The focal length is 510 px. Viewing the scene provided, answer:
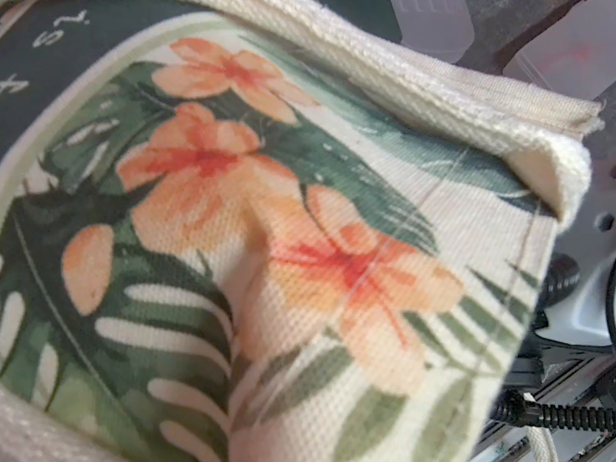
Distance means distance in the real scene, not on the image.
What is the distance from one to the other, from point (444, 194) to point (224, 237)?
5.5 centimetres

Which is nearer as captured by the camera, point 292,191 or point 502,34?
point 292,191

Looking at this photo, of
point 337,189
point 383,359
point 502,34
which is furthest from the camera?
point 502,34

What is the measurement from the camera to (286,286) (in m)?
0.096

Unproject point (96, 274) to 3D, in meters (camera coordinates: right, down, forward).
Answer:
(-0.046, 0.009, 0.107)

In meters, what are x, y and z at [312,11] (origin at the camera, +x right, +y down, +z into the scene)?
(0.000, -0.054, 0.148)

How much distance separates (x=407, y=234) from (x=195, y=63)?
0.071 metres

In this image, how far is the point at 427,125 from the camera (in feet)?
0.475

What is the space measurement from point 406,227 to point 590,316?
129 mm

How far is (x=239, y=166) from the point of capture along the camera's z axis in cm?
11.6

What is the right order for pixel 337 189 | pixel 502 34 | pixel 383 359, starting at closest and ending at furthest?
1. pixel 383 359
2. pixel 337 189
3. pixel 502 34

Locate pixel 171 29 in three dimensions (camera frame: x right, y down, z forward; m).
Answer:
(-0.039, -0.052, 0.149)

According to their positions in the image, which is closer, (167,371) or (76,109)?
(167,371)

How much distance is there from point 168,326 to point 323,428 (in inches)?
1.53

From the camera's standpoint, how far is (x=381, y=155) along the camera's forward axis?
0.134 meters

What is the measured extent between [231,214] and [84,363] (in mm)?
42

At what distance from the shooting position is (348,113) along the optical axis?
14.2cm

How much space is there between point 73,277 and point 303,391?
2.24 inches

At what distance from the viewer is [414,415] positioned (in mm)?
89

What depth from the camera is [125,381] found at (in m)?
0.099

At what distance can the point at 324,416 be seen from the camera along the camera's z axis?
84 mm

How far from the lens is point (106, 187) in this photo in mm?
117

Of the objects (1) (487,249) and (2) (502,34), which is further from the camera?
(2) (502,34)
